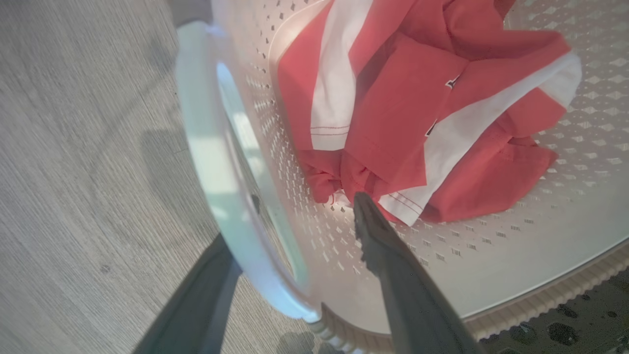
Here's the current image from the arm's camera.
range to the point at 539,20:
191 mm
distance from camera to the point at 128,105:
208 mm
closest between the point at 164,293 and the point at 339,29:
The point at 339,29
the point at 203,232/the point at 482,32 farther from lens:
The point at 203,232
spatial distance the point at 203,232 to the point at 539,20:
364 mm
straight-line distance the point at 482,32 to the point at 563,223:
138 mm
